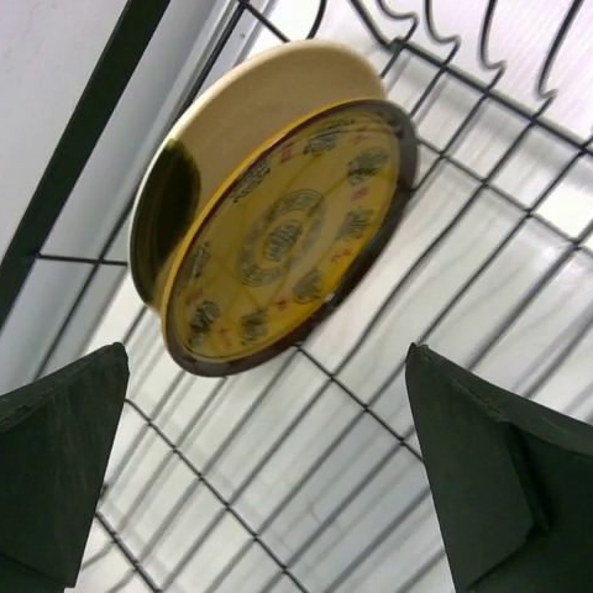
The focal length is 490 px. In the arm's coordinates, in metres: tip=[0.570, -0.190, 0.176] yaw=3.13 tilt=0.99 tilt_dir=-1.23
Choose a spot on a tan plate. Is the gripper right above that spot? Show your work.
Tan plate: pixel (294, 79)
Where the gripper would land: (393, 335)
Gap right in the image ≈ -0.002 m
Gap up in the image ≈ 0.099 m
Image right, in the arm's axes = (cos(yaw), sin(yaw)) = (cos(3.13), sin(3.13)) = (-1.000, 0.012)
Image up, in the arm's axes = (-sin(yaw), cos(yaw)) = (-0.012, -1.000)
Move = gap right × image right + gap up × image up = -0.002 × (-1.000, 0.012) + 0.099 × (-0.012, -1.000) = (0.001, -0.099) m
Target = tip + move = (0.570, -0.190) + (0.001, -0.099) = (0.571, -0.289) m
Length of the move = √(0.001² + (-0.099)²) = 0.099 m
Lined up (within 0.02 m)? 0.099 ≥ 0.02, so no
